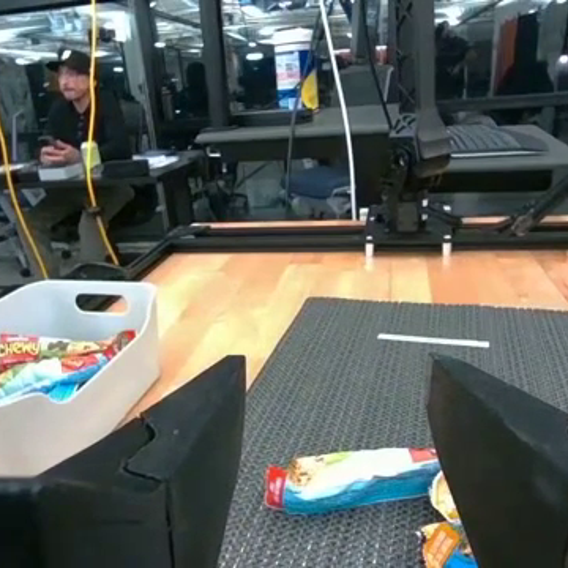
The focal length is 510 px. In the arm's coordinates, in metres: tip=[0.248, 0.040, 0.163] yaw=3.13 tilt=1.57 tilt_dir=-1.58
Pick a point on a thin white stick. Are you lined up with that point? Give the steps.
Thin white stick: at (477, 344)
Where the gripper would land if lowered straight down: below the image
Error right in the image ≈ 0.167 m
Error up in the image ≈ 0.339 m
Image right, in the arm's axes = (cos(yaw), sin(yaw)) = (cos(3.13), sin(3.13)) = (-1.000, 0.012)
Image up, in the arm's axes = (-sin(yaw), cos(yaw)) = (-0.012, -1.000)
Move = error right × image right + error up × image up = 0.167 × (-1.000, 0.012) + 0.339 × (-0.012, -1.000) = (-0.171, -0.337) m
Goal = tip + move = (0.248, 0.040) + (-0.171, -0.337) = (0.077, -0.297) m
Length of the move = √((-0.171)² + (-0.337)²) = 0.378 m
Lined up (within 0.02 m)? 0.378 ≥ 0.02, so no
